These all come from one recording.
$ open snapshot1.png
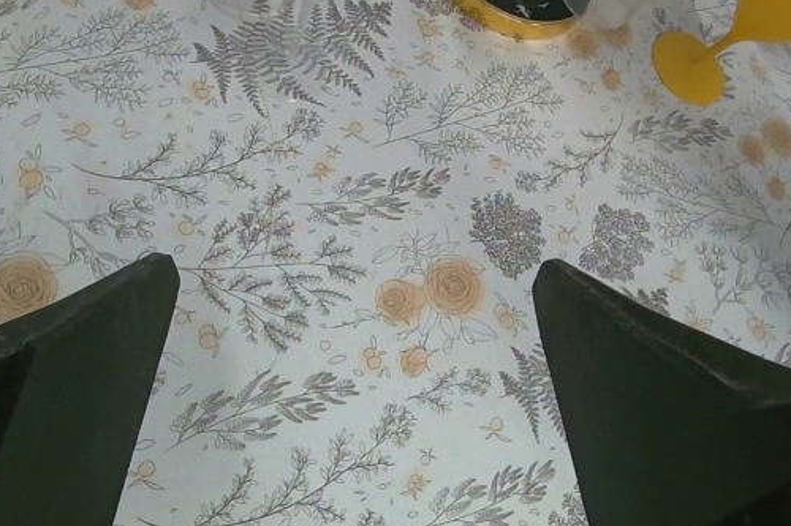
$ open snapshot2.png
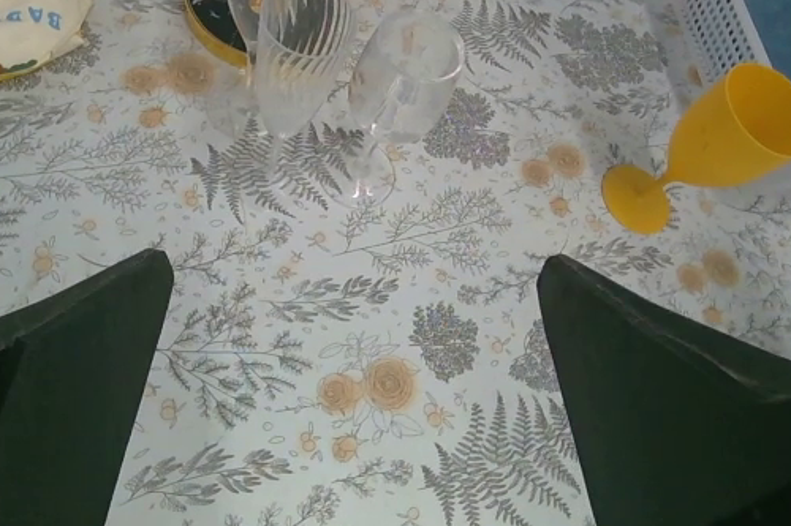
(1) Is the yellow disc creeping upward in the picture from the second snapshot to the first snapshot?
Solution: yes
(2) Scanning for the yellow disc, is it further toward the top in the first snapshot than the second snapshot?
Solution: yes
